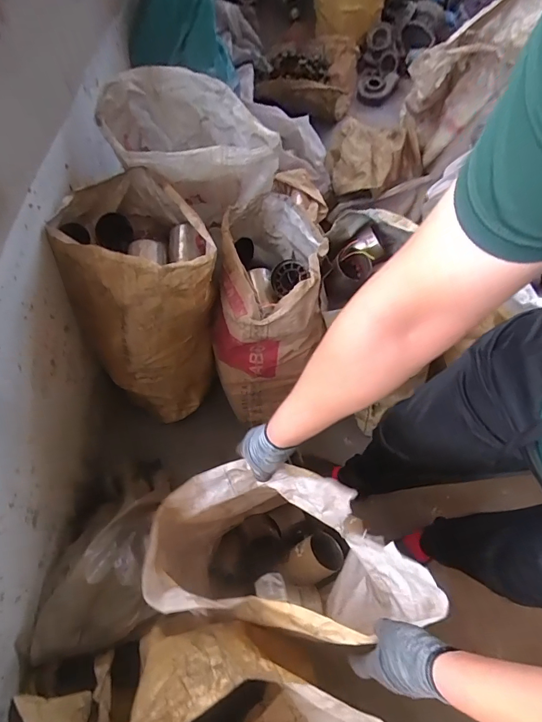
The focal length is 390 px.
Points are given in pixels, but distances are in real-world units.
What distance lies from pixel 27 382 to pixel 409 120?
1752mm

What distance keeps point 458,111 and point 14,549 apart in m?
1.883

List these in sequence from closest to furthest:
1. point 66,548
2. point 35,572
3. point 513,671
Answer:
point 513,671, point 35,572, point 66,548

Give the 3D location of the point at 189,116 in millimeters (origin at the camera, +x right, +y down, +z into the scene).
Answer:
(-229, -623, 1128)

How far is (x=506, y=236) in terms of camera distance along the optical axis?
298mm

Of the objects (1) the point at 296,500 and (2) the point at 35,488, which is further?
(2) the point at 35,488

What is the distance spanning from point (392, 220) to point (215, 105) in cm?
53.8

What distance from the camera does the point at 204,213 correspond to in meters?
1.277

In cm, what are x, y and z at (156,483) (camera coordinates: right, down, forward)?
(-37.0, 40.0, 116.9)

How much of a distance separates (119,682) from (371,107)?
251.5cm

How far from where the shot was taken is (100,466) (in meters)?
1.118

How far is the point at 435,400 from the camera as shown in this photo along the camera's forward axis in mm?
755

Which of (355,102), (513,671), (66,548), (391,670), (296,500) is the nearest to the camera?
(513,671)

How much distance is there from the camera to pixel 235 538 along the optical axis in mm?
956

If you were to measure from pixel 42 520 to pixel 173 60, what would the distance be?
4.982 ft

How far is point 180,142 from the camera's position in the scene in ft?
3.714

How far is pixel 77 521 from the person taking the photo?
3.335ft

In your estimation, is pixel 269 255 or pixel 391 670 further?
pixel 269 255

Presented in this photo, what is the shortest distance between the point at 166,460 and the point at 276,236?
0.749 metres

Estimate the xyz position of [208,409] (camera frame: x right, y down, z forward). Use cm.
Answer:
(-21.7, 17.5, 127.8)

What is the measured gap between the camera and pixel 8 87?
88.4cm

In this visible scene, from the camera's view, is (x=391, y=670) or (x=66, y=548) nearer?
(x=391, y=670)

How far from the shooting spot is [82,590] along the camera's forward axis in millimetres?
787
